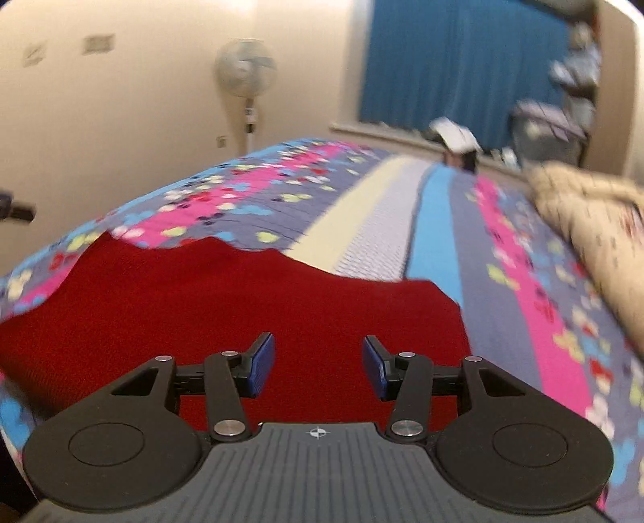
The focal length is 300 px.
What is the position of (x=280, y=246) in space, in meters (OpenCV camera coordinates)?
(-0.067, -0.039, 0.512)

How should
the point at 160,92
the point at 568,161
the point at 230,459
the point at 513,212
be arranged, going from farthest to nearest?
the point at 568,161 → the point at 160,92 → the point at 513,212 → the point at 230,459

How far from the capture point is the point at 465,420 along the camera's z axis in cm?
5.6

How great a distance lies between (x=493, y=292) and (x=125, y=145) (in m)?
1.71

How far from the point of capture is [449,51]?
190.2cm

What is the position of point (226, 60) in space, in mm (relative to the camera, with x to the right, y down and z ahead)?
(-634, -1420, 1618)

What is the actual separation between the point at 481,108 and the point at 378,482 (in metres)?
2.81

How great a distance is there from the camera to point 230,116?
200.9 cm

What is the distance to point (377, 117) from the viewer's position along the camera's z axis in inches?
96.45

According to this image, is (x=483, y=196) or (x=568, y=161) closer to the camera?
(x=483, y=196)

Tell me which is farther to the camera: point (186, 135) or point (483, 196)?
point (186, 135)

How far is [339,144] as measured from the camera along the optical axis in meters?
1.49

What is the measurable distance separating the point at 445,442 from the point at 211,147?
2.27 m

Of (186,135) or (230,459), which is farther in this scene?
(186,135)

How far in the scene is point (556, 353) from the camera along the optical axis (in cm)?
34.3

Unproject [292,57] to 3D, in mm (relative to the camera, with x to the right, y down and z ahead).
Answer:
(-198, -1554, 1807)

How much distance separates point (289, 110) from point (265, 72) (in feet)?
1.26

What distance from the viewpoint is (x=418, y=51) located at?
6.579ft

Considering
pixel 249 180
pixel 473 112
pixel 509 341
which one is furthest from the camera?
pixel 473 112

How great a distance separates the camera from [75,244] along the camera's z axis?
1.412 ft

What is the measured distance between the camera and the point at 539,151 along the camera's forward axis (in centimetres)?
161.1

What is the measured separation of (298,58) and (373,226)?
1.88m

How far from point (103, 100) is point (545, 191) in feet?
6.81
